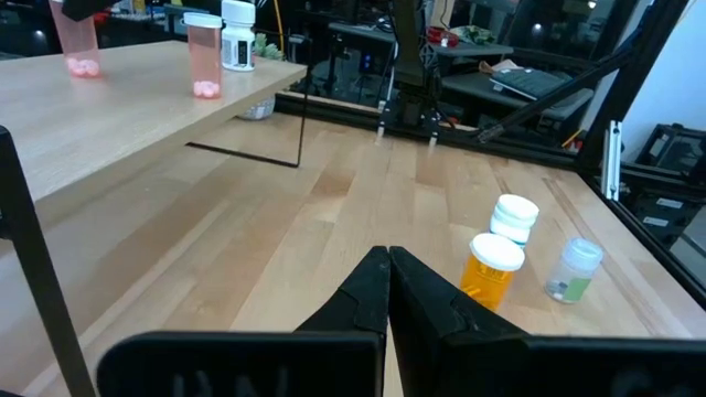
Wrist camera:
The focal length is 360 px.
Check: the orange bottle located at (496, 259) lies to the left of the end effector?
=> Nope.
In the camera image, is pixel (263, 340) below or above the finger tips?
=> Below.
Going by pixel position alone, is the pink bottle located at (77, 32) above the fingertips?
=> Yep.
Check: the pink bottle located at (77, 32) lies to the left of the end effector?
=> Yep.
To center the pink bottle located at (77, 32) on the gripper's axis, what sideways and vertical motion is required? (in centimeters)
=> Left: 24.1 centimeters, up: 8.8 centimeters.
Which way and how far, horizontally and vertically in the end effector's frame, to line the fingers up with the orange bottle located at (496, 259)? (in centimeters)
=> Right: 11.2 centimeters, down: 9.7 centimeters.
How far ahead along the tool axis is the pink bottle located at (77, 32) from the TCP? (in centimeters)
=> Approximately 22.5 centimeters.
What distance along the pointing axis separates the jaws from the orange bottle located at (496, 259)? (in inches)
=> Approximately 7.0 inches.
